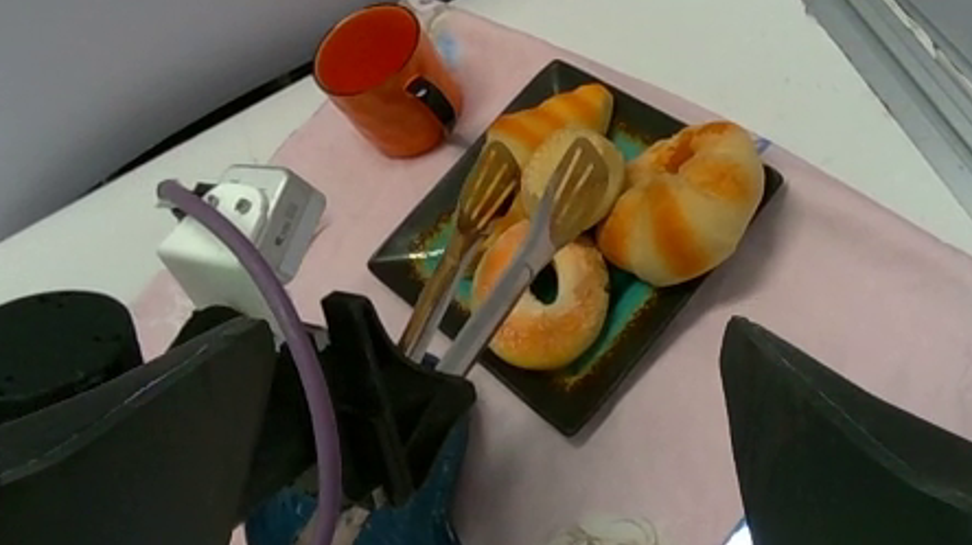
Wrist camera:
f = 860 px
the orange mug located at (382, 71) how wide
[cm]
7.9

How big is the orange mug located at (382, 71) along its longest side? [cm]
11.5

Find the depth of the plate located at (576, 392). [cm]
50.4

Who's closer to the camera, the orange mug located at (382, 71) or the croissant located at (677, 222)?
croissant

